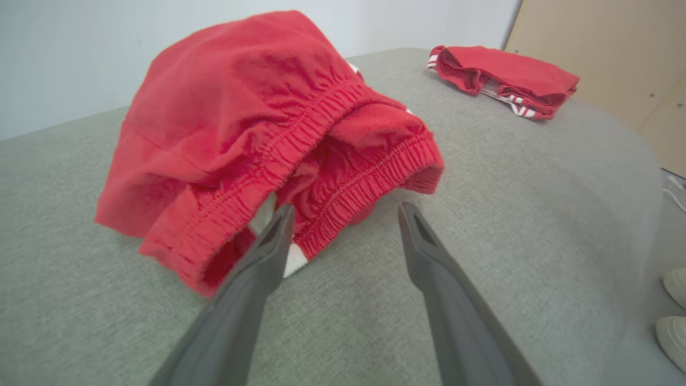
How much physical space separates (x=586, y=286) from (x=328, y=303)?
173mm

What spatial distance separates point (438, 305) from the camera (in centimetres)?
6.9

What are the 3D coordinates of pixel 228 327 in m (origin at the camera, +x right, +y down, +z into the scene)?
(-0.027, 0.030, 0.061)

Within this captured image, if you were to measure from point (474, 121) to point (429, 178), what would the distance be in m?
0.190

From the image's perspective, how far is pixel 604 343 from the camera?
0.139 m

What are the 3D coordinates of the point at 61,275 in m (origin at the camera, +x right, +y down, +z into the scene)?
(-0.142, 0.037, 0.123)

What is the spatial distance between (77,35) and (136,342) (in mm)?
466

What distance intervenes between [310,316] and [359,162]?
0.268ft

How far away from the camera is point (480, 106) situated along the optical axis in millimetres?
327

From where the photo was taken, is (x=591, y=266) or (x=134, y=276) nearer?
(x=134, y=276)

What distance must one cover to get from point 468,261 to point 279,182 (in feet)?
0.421

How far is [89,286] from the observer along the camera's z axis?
0.122 meters

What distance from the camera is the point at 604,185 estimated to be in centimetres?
25.1

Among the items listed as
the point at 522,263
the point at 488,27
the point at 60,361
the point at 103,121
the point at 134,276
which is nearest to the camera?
the point at 60,361

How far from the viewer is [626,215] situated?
22.5 cm

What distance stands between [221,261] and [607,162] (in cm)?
40.1

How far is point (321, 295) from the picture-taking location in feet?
0.451

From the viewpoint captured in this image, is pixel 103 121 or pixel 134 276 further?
pixel 103 121

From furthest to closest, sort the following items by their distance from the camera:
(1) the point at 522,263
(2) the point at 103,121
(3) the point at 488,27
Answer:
1. (3) the point at 488,27
2. (2) the point at 103,121
3. (1) the point at 522,263

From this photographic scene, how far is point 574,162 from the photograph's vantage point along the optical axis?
0.273 meters

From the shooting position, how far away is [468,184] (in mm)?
218

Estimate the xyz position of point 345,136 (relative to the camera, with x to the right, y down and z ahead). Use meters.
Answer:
(0.001, -0.031, 0.121)
